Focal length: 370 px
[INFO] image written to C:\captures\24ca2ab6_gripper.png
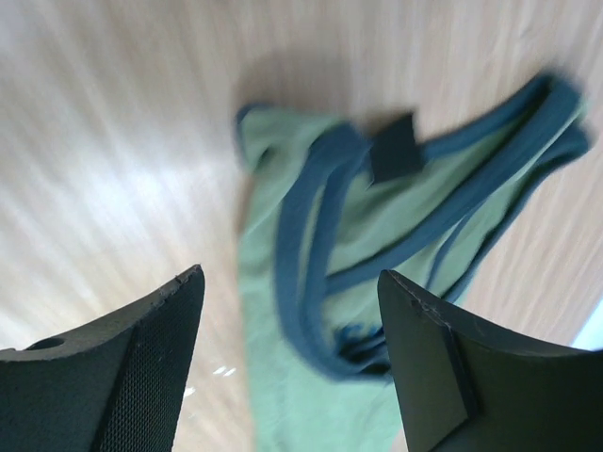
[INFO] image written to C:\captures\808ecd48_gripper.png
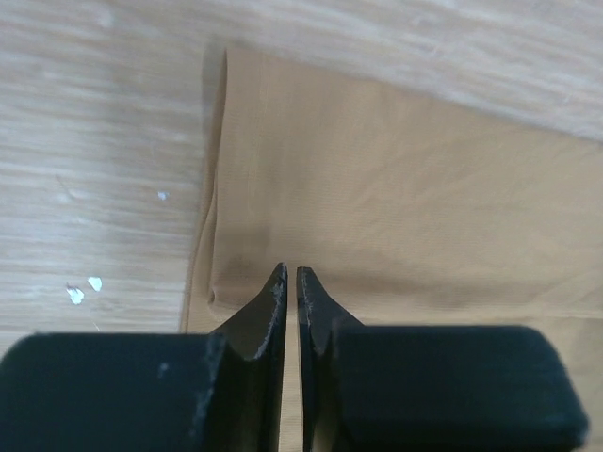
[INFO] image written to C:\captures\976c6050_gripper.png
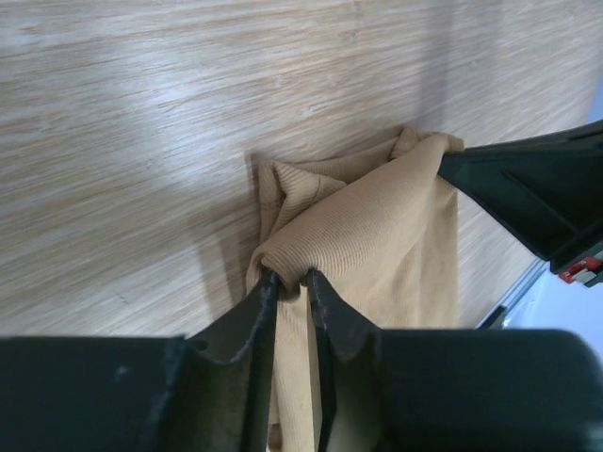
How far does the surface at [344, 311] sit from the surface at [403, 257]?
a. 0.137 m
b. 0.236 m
a
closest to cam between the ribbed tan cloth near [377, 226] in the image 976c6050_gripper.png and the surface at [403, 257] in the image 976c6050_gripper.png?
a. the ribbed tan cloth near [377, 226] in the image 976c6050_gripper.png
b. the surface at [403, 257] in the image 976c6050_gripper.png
a
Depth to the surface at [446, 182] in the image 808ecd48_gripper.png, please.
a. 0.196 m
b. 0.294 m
a
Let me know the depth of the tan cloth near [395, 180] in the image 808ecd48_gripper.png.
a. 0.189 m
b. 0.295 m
a
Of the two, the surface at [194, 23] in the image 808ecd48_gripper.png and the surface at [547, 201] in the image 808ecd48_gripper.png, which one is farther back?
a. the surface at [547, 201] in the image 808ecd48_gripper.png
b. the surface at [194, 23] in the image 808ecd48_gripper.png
a
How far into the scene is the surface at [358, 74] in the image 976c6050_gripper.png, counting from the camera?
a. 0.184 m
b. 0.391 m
a
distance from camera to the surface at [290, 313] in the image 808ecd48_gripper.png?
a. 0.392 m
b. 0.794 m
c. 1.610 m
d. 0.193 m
d
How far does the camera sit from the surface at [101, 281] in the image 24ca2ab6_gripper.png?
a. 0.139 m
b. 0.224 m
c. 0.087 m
b
